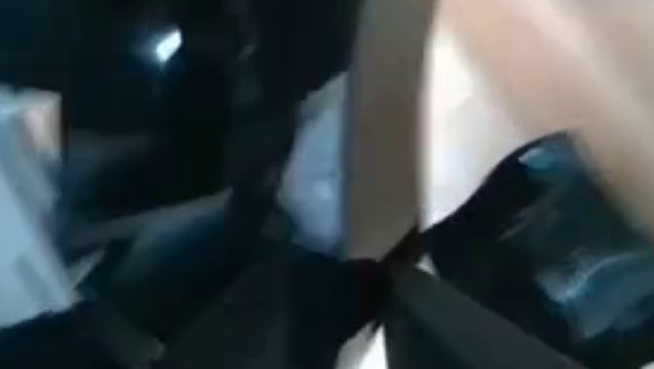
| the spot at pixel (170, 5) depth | 11 cm |
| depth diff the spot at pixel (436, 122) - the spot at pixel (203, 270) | 23 cm |
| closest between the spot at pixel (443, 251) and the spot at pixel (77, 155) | the spot at pixel (77, 155) |
